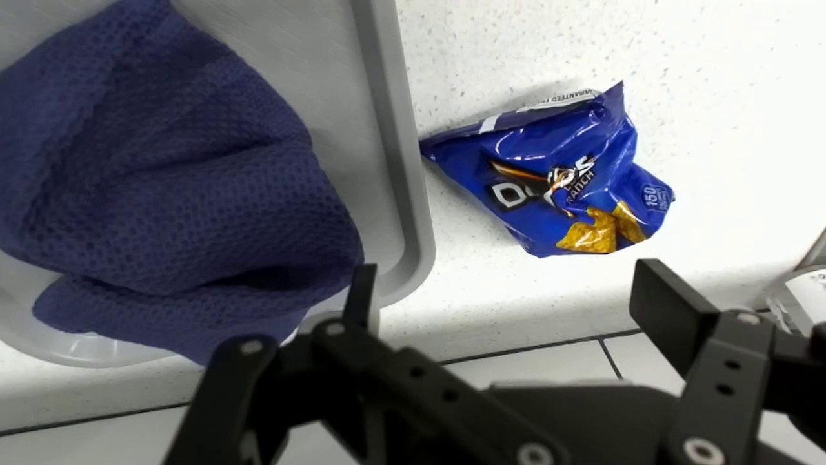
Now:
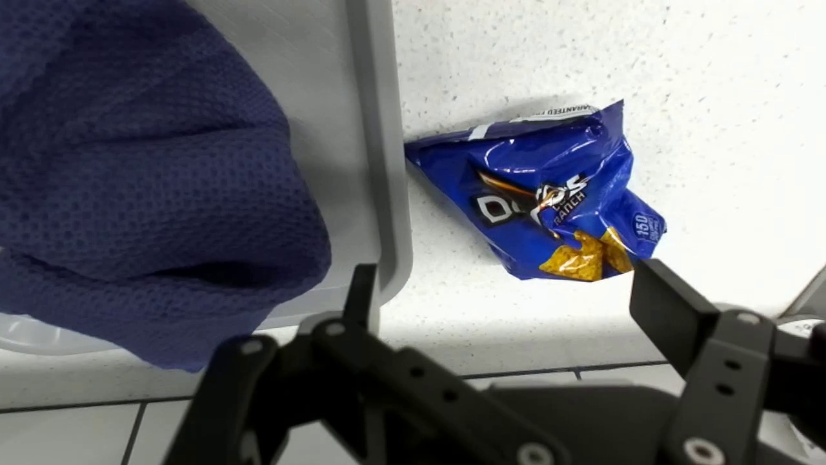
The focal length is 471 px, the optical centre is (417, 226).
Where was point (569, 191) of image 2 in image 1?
[578, 171]
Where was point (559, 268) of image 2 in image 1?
[575, 244]
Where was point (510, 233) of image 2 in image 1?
[526, 216]
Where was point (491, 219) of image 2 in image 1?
[507, 204]
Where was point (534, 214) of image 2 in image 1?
[547, 196]
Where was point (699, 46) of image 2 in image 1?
[692, 20]
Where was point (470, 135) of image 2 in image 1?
[480, 129]
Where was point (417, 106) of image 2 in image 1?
[428, 105]
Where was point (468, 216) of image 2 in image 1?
[484, 204]
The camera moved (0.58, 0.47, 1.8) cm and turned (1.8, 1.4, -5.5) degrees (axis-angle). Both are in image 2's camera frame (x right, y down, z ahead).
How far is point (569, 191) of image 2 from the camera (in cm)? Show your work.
In image 1: (578, 171)
Lens distortion: small
With the camera's turn undone = (578, 171) rotated by (-1.8, -1.4, 5.5) degrees = (569, 201)
Parallax in y = 201 - 191 = 10 px
Pixels from centre = 201 - 226 = -25 px
Depth = (focal length · move down - pixels from centre · move ahead) / parallax = (471 · 0.47 - (-25) · 1.8) / 10 = (221.37 - (-45)) / 10 = 266.37 / 10 = 26.6 cm
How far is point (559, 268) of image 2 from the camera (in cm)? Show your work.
In image 1: (575, 244)
Lens distortion: small
With the camera's turn undone = (575, 244) rotated by (-1.8, -1.4, 5.5) degrees = (560, 273)
Parallax in y = 273 - 268 = 5 px, too small to triangulate
Estimated depth ≈ 28.8 cm
